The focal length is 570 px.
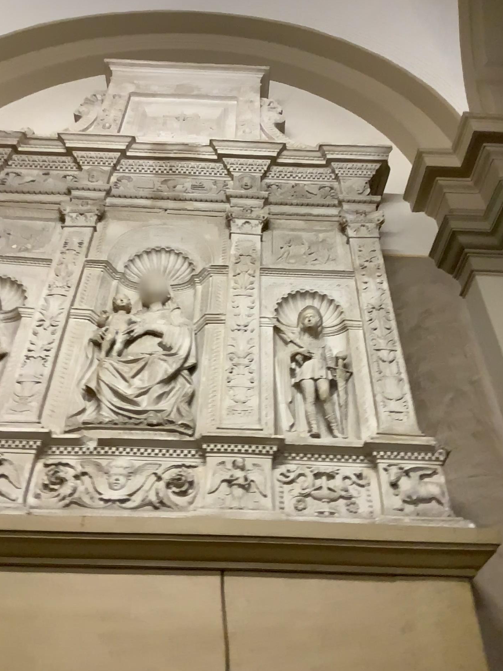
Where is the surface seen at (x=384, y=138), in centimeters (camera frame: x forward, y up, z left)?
(353, 122, -82)

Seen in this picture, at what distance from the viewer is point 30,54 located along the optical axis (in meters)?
3.78

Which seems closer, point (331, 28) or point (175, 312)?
point (175, 312)

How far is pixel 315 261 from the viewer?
267cm

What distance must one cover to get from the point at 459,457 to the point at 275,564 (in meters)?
0.94

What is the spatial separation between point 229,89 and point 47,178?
1.28 metres

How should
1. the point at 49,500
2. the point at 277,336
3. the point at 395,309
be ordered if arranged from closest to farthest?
the point at 49,500
the point at 277,336
the point at 395,309

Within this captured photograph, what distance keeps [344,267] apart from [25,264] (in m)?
1.45

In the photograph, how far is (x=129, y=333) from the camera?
2.32m

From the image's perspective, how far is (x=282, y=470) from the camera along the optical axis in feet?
6.27

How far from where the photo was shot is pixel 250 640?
1546 mm

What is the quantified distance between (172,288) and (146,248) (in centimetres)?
29

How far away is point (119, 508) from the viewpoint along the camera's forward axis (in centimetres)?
179

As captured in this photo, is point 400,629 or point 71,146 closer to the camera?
point 400,629

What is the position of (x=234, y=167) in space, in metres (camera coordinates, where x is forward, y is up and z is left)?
(3.05, 0.89, 0.09)

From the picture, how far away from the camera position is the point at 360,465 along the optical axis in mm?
1933

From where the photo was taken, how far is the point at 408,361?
252 centimetres

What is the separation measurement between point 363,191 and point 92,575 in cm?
228

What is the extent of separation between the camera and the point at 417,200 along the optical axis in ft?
10.3

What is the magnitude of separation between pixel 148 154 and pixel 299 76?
151cm

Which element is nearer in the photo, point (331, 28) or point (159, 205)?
point (159, 205)

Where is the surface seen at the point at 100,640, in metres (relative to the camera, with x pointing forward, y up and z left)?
(1.53, -0.81, 0.40)

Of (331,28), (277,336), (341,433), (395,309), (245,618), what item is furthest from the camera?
(331,28)
